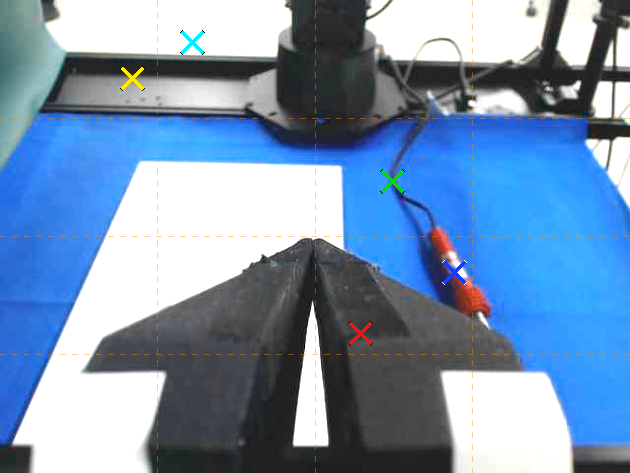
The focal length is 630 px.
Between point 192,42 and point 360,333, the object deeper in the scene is point 192,42.
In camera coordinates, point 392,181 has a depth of 62.8 centimetres.
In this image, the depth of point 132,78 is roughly 83.1 centimetres.
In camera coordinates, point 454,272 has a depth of 49.3 centimetres.
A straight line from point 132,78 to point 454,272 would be 53.8 centimetres long.
